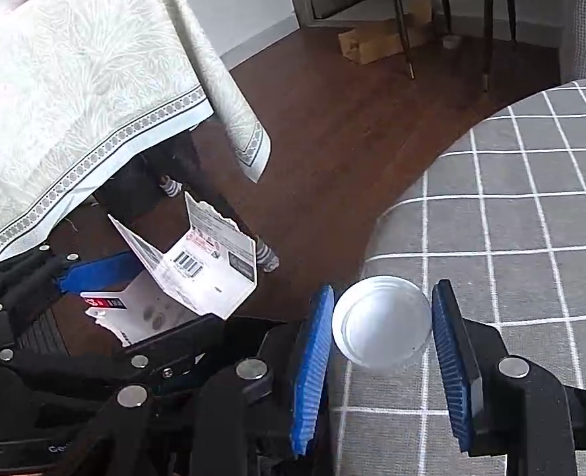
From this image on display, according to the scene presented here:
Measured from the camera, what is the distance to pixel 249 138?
0.643 metres

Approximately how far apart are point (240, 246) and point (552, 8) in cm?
161.2

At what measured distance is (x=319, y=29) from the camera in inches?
81.23

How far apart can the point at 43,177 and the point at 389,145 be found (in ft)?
3.043

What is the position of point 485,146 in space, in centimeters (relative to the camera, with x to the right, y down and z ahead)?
(12.3, -5.8, 23.5)

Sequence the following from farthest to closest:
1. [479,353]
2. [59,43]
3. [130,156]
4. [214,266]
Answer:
[130,156] → [59,43] → [214,266] → [479,353]

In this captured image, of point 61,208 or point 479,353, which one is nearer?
point 479,353

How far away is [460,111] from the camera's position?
1.137 m

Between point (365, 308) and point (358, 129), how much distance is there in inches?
46.36

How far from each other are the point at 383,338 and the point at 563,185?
0.156m

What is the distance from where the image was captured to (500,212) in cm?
19.7

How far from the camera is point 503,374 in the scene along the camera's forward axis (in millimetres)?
72

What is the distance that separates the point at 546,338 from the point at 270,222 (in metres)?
0.938

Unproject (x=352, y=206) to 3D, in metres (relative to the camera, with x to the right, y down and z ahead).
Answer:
(0.147, -0.079, 1.004)

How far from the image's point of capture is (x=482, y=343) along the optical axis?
0.282ft

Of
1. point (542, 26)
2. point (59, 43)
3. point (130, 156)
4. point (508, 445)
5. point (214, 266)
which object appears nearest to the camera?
point (508, 445)

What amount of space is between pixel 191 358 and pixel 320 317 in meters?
0.084

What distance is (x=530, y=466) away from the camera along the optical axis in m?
0.048

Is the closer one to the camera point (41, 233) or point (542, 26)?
point (41, 233)

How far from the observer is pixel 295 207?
3.503 feet

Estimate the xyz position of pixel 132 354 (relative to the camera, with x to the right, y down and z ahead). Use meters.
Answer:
(-0.065, 0.047, 0.149)

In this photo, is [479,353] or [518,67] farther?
[518,67]

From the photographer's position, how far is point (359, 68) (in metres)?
1.545
